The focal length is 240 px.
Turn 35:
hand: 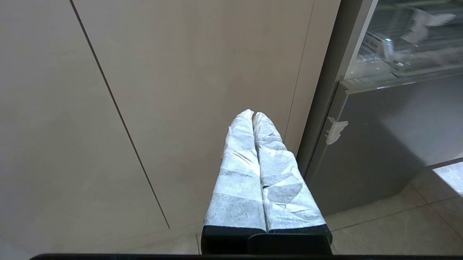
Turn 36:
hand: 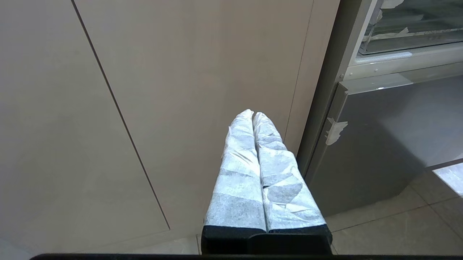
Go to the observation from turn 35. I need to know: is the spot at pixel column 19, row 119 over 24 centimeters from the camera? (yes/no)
yes
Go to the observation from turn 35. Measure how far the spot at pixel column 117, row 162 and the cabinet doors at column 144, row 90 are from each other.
Around 25.3 centimeters, point to point.
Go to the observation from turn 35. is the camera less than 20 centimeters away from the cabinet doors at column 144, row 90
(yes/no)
no
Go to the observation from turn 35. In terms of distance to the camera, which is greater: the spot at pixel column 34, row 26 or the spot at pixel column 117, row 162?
That's the spot at pixel column 117, row 162.
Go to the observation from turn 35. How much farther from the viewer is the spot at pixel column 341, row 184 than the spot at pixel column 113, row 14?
By about 52.6 centimeters.
